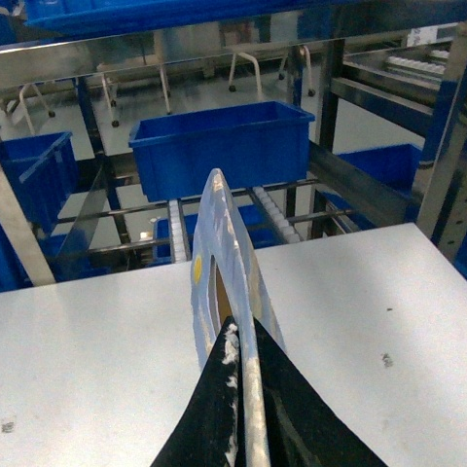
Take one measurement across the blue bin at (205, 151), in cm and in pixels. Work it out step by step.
Actual span: about 44.3 cm
Edge pixels: (136, 162), (307, 136)
Span in pixels = sqrt((307 - 136)^2 + (162 - 136)^2) = 173 px
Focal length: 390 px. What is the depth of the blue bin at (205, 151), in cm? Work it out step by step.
Distance = focal length * actual span / span in pixels = 390 * 44.3 / 173 = 99.9 cm
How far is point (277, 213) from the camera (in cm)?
88.8
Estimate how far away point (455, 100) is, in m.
0.526
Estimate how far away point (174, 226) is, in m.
0.899
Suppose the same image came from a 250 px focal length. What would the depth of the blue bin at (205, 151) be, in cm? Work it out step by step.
Distance = focal length * actual span / span in pixels = 250 * 44.3 / 173 = 64.0 cm
